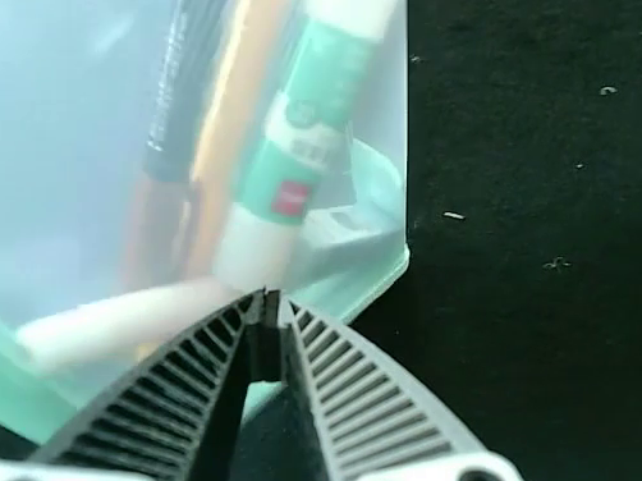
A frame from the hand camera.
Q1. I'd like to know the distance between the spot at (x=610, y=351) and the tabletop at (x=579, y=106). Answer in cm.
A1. 10.2

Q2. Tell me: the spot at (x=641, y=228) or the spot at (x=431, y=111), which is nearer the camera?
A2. spot at (x=641, y=228)

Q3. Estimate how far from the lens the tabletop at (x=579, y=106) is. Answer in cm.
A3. 24.3

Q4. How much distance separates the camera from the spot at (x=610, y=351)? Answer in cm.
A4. 20.8

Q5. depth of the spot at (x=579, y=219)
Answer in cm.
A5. 22.7

